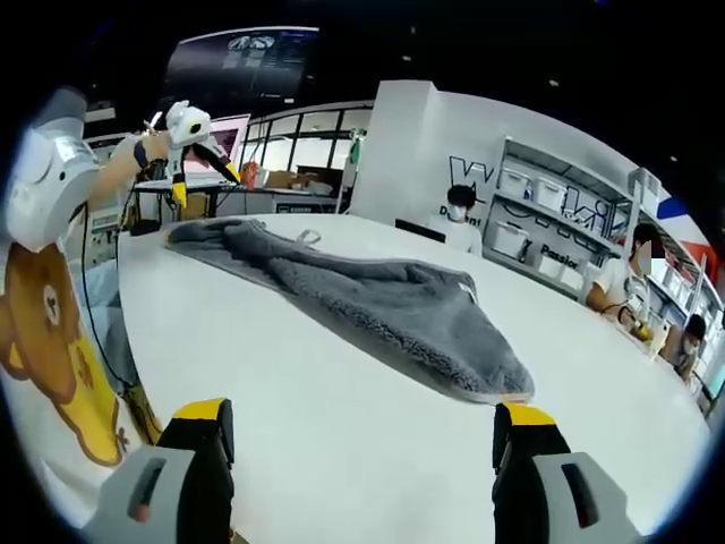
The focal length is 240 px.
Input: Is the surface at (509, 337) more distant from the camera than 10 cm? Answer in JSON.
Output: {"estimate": true}
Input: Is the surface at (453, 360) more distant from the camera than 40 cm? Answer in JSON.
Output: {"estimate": false}
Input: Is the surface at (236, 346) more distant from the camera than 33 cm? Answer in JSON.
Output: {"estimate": false}
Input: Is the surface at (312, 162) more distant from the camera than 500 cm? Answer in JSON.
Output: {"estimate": false}
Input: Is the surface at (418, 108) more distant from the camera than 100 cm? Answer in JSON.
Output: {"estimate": true}
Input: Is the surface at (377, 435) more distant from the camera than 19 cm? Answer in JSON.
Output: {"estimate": false}
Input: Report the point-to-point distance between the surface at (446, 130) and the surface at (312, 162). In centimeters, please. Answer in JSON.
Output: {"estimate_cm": 253.9}
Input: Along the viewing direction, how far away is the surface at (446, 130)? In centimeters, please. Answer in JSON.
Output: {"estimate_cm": 222.2}
